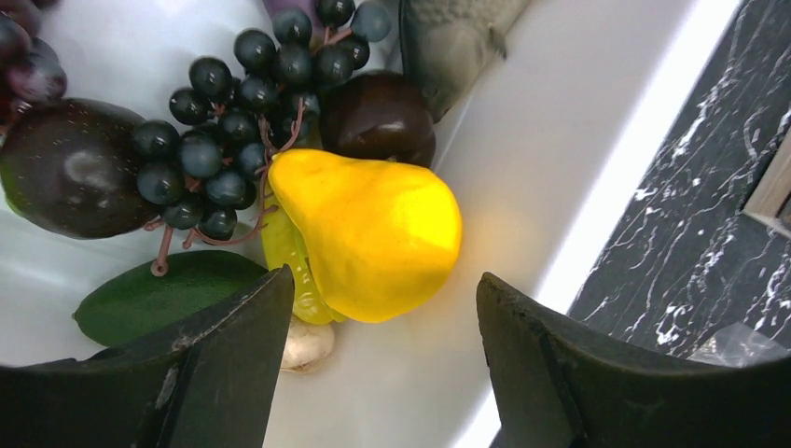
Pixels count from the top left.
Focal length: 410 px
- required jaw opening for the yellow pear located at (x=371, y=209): 62 mm.
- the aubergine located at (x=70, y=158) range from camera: 158 mm.
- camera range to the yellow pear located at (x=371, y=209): 150 mm.
